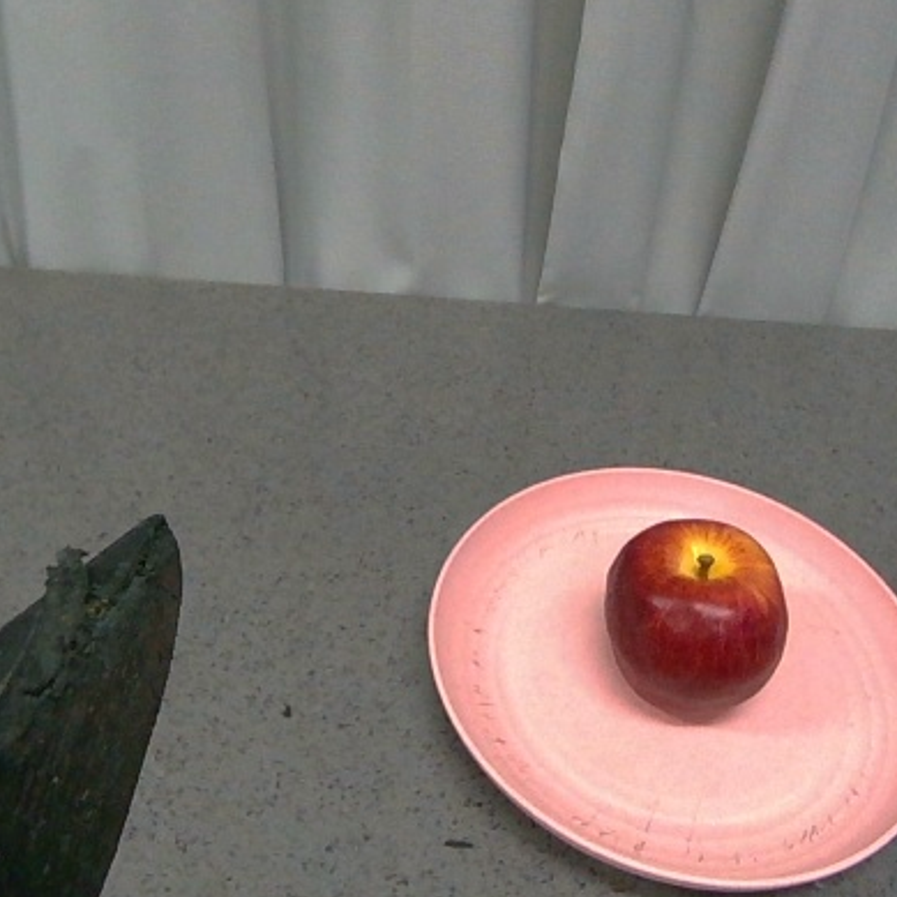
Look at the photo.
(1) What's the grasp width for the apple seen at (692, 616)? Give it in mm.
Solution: 74 mm
